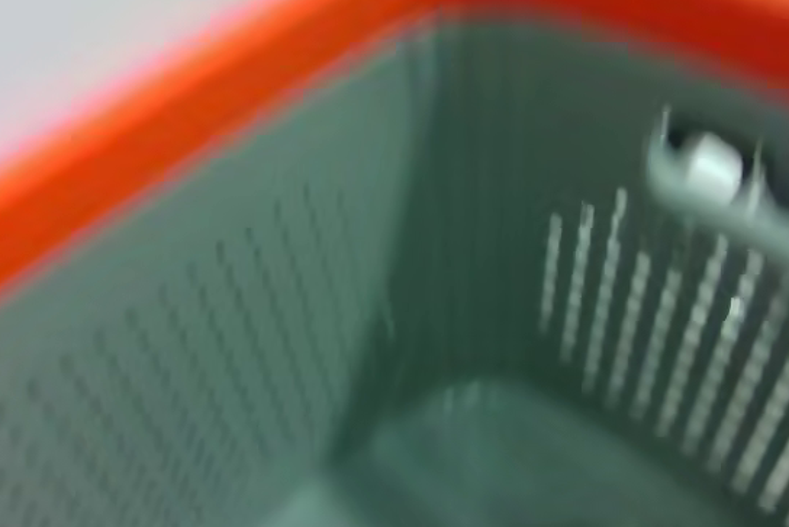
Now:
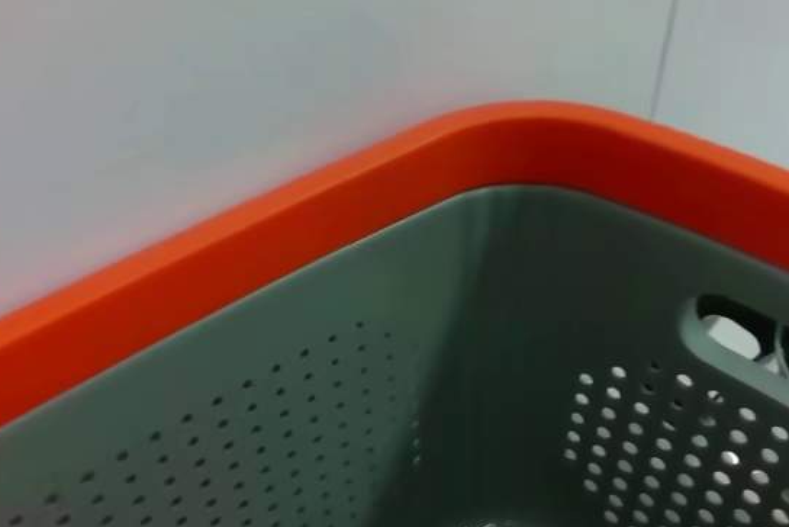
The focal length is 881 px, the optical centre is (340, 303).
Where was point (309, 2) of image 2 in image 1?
out of view
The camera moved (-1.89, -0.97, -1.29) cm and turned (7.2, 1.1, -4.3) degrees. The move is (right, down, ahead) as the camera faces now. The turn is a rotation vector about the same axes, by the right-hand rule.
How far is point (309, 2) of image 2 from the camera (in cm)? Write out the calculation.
Match in image 1: out of view, so can't triangulate
Depth by eye ≈ 20.7 cm
